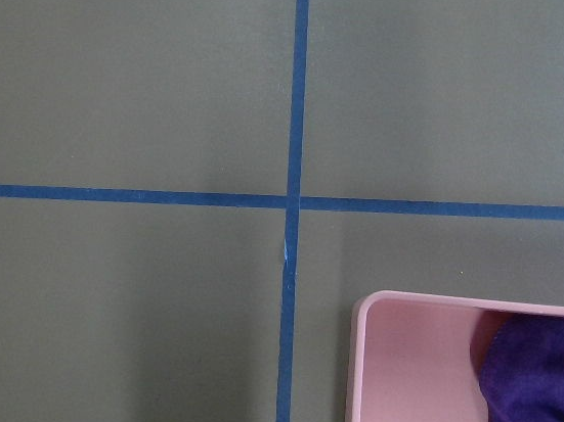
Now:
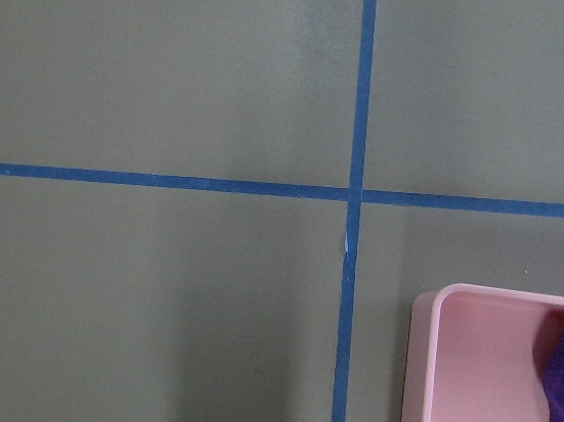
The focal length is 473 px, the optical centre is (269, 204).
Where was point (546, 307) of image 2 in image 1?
[477, 309]
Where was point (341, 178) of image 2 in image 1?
[278, 185]
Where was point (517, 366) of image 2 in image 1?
[455, 366]
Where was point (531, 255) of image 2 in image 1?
[466, 256]
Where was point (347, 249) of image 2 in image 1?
[287, 257]
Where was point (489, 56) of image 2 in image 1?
[420, 60]
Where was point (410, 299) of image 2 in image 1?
[350, 306]
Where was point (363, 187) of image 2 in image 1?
[301, 194]
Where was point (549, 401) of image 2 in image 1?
[486, 400]
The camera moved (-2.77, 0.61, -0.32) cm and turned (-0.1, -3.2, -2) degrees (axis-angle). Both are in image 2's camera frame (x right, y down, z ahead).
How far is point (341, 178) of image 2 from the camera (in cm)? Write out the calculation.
Same point in image 1: (278, 185)
Lens distortion: small
Without the rotation = (278, 185) rotated by (0.1, 3.2, 2) degrees = (305, 185)
Parallax in x = 305 - 341 = -36 px
Pixels from centre = 305 - 269 = 36 px
Depth = (focal length * move right - pixels from centre * move ahead) / parallax = (473 * (-2.77) - 36 * (-0.32)) / (-36) = (-1310.21 - (-11.52)) / (-36) = -1298.69 / (-36) = 36.1 cm
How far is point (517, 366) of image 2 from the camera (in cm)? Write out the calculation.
Same point in image 1: (455, 366)
Lens distortion: small
Without the rotation = (455, 366) rotated by (0.1, 3.2, 2) degrees = (480, 376)
Parallax in x = 480 - 517 = -37 px
Pixels from centre = 480 - 269 = 211 px
Depth = (focal length * move right - pixels from centre * move ahead) / parallax = (473 * (-2.77) - 211 * (-0.32)) / (-37) = (-1310.21 - (-67.52)) / (-37) = -1242.69 / (-37) = 33.6 cm
